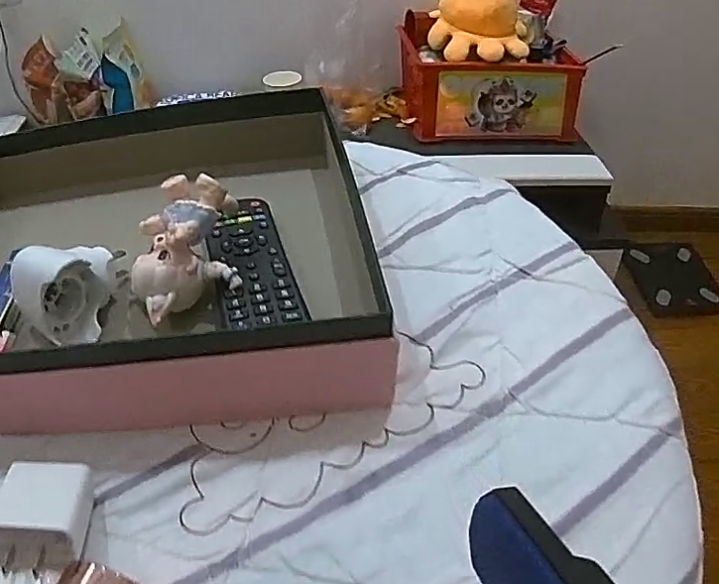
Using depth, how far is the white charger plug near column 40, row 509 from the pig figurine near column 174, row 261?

approximately 0.146 m

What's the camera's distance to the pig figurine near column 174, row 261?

approximately 0.309 m

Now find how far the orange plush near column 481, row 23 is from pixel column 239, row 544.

approximately 1.016 m

